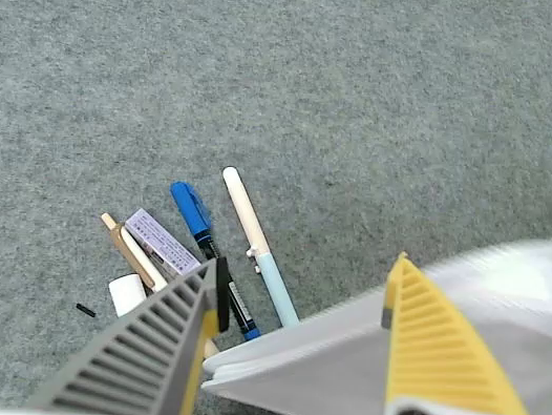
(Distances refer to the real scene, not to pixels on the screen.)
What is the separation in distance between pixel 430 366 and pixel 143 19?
36.9 centimetres

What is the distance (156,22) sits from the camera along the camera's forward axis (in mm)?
386

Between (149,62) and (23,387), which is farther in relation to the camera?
(149,62)

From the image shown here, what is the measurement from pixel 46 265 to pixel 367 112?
293 millimetres

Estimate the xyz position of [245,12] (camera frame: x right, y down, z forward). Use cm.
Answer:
(-2.8, -17.5, 42.4)

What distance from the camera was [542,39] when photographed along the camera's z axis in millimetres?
578

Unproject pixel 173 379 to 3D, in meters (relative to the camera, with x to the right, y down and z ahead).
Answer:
(-0.019, 0.032, 0.089)

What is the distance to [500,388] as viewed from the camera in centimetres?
8.7

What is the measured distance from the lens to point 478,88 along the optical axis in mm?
503

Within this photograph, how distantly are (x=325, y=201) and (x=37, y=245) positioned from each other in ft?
0.70

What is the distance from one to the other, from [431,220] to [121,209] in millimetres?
258

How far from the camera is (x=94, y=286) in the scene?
301mm

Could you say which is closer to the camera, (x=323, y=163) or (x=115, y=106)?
(x=115, y=106)

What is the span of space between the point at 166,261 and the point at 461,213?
26.9 cm

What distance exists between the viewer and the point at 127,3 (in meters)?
0.38

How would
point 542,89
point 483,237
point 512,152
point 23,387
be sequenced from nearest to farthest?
point 23,387 < point 483,237 < point 512,152 < point 542,89

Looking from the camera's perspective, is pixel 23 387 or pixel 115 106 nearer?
pixel 23 387

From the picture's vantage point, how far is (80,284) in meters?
0.30

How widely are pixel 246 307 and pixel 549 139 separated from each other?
385 mm

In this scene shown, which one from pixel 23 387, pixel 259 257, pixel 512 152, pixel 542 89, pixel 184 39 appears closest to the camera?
pixel 23 387

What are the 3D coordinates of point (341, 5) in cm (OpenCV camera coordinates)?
(6.5, -19.9, 47.2)

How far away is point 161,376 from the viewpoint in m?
0.09

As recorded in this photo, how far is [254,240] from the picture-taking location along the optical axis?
343mm
